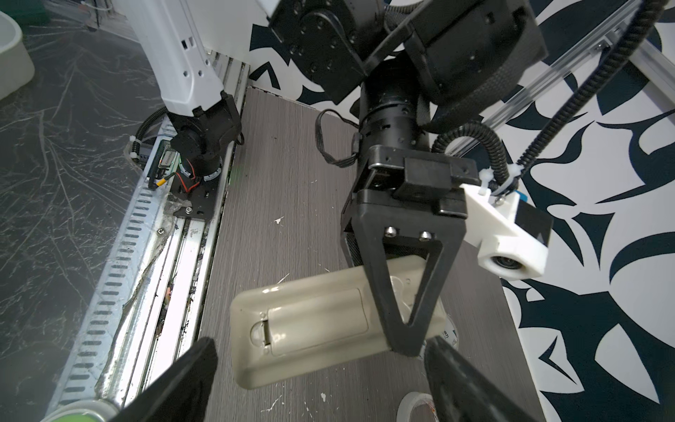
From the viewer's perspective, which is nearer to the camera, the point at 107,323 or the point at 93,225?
the point at 107,323

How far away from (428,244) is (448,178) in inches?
1.54

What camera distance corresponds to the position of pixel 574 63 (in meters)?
0.580

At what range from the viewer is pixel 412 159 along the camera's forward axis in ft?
0.435

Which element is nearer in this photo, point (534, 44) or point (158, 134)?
point (534, 44)

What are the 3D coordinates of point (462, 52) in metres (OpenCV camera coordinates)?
(0.085, -0.091, 0.143)

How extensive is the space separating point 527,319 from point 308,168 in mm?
648

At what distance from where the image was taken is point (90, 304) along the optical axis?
0.304 m

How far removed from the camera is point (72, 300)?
0.298 m

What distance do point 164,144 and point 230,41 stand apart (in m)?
0.309

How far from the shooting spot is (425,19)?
5.65 inches

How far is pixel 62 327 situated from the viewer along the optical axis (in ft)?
0.937

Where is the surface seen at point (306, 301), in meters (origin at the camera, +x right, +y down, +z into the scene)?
(-0.009, 0.048, 0.139)

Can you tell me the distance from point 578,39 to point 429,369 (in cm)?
86.4

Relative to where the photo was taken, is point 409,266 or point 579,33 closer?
point 409,266

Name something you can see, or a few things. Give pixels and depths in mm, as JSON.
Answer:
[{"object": "counter", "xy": [292, 175], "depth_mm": 514}, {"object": "remote control", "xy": [310, 321], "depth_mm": 136}]

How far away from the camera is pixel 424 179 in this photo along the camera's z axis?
0.427ft

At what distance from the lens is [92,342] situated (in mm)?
290
